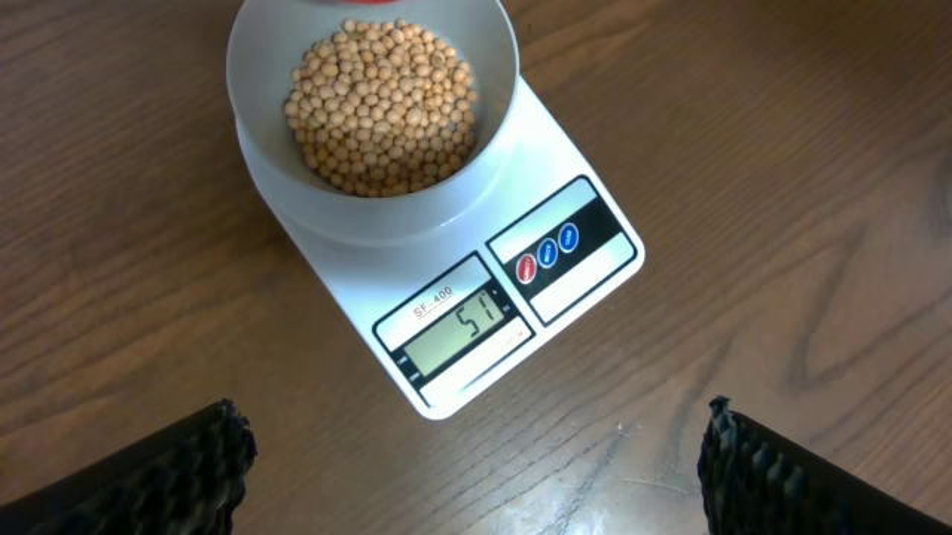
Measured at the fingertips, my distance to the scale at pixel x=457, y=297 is 156 mm.
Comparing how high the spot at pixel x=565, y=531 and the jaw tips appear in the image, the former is lower.
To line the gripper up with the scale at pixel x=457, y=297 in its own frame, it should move 11 mm to the left and 51 mm down.
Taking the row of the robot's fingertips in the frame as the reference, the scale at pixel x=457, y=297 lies above it.
